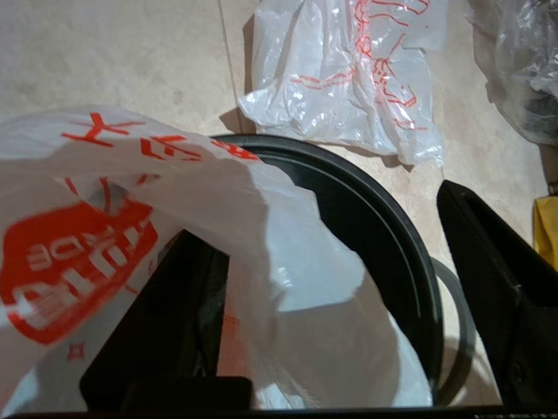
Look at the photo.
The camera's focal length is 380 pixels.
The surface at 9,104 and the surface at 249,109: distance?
27.3 cm
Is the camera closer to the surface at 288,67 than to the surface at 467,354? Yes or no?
yes
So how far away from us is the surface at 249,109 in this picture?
40.6 cm
